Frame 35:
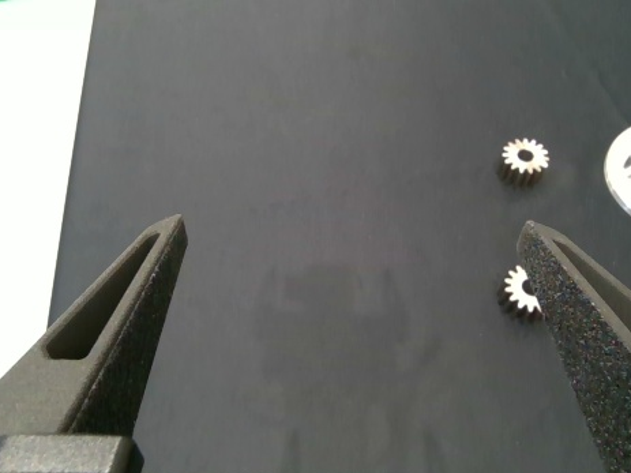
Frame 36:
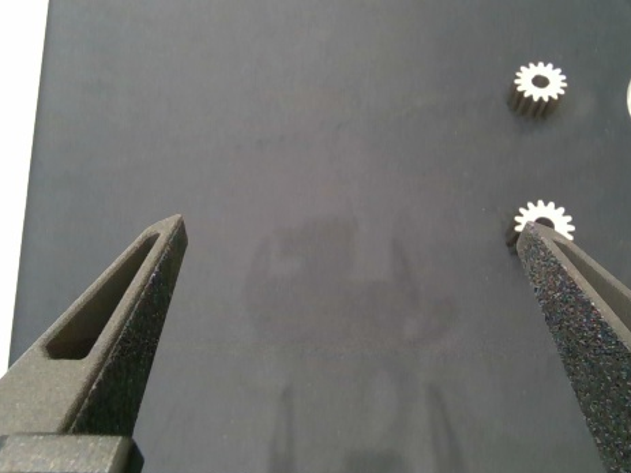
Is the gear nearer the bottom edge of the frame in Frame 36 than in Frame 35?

no

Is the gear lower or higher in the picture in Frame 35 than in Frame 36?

lower

